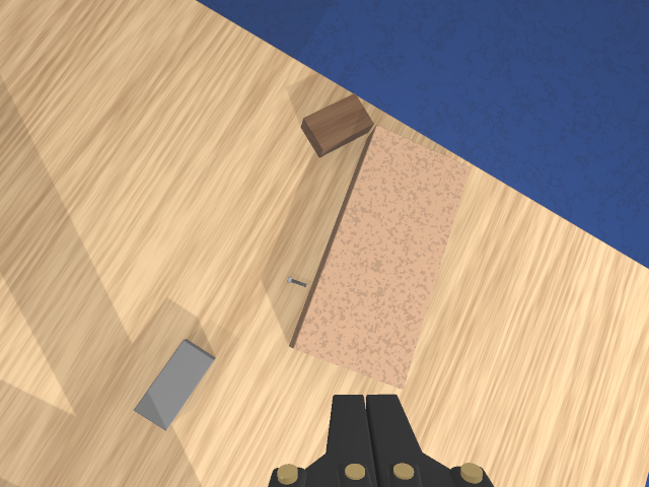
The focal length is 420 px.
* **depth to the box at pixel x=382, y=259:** 401mm
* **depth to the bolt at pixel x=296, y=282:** 413mm
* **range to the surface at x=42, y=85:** 406mm
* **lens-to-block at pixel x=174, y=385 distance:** 360mm
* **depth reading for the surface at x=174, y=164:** 416mm
